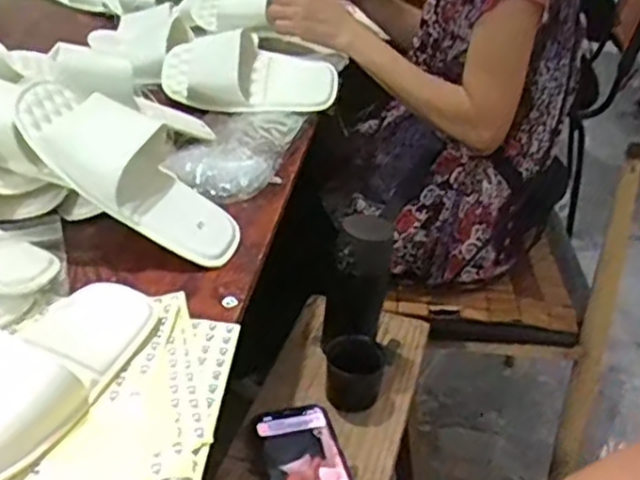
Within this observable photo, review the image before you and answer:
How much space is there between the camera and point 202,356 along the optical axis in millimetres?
554

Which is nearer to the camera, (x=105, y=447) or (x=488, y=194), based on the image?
(x=105, y=447)

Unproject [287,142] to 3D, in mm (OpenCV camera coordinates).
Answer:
(-40, -119, 868)

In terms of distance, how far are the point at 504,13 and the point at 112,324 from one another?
23.08 inches

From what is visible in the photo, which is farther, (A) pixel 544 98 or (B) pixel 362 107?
(B) pixel 362 107

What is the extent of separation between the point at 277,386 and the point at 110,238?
25.3 cm

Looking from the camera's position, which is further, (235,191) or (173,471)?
(235,191)

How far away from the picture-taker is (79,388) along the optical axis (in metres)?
0.482

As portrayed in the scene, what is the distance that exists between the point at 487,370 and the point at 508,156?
68.8 centimetres

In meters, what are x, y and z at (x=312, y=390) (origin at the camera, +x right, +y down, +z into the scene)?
(-0.009, 0.165, 0.778)

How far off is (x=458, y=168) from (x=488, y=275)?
7.02 inches

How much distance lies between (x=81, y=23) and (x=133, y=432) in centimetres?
101.7

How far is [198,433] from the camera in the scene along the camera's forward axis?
19.11 inches

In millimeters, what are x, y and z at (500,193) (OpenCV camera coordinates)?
(263, -68, 1027)

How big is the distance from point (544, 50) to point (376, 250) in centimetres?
42.5

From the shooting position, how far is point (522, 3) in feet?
2.759

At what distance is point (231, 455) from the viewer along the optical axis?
2.291 ft

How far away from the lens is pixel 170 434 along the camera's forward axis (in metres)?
0.483

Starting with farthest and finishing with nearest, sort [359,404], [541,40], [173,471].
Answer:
[541,40], [359,404], [173,471]

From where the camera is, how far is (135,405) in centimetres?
50.7

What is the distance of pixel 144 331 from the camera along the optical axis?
0.561m

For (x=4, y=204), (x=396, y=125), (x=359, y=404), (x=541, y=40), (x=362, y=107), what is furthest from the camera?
(x=362, y=107)

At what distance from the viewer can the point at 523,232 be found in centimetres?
113.6
